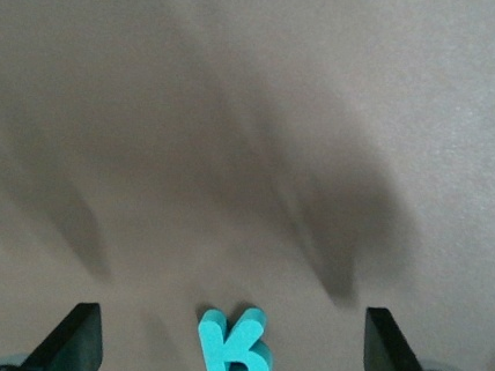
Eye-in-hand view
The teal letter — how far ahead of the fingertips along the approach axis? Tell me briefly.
Roughly 0.3 in.
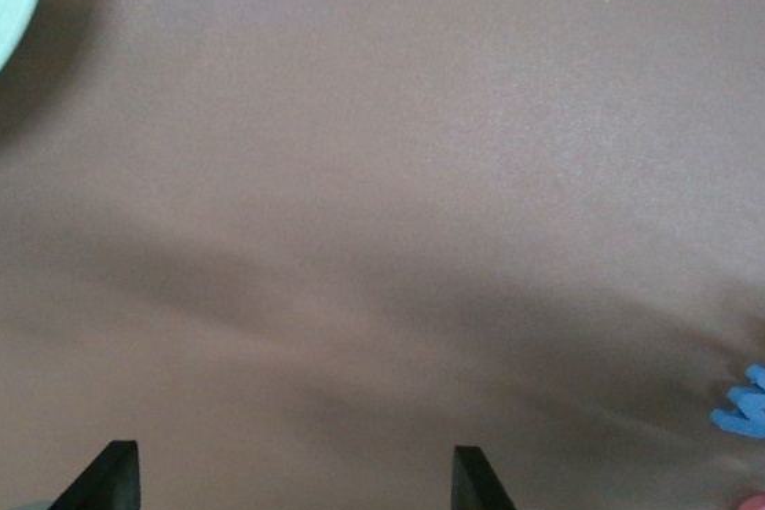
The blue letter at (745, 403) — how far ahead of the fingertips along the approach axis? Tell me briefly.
Roughly 4.4 in.
